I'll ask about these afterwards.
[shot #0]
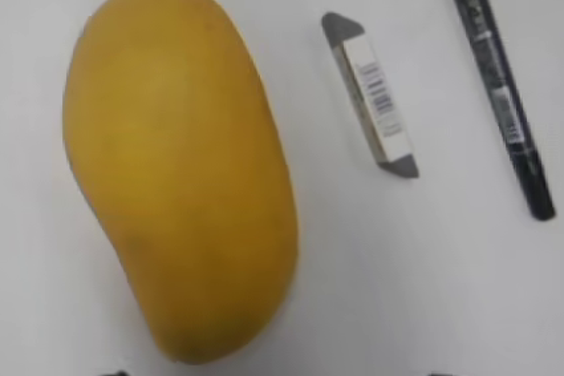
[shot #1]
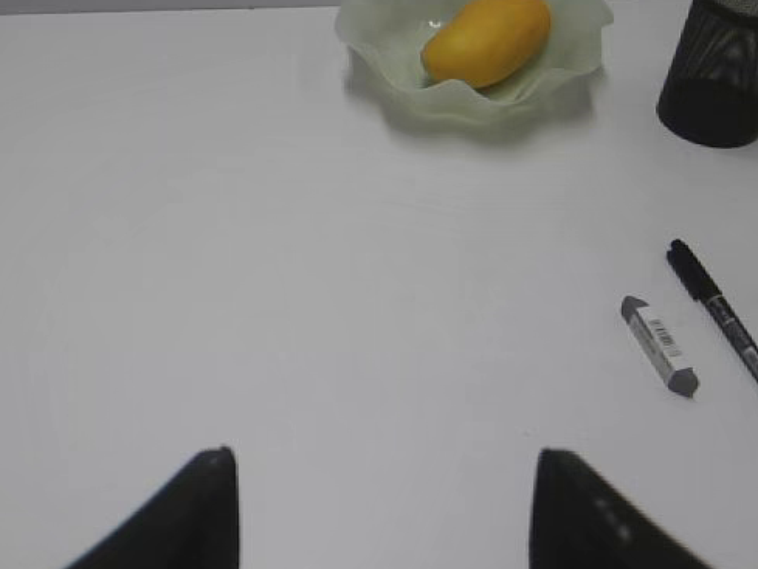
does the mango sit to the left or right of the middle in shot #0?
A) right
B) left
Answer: B
